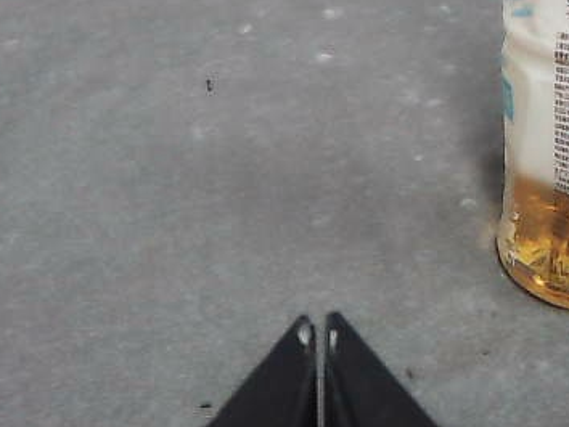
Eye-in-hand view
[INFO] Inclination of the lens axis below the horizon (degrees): 38
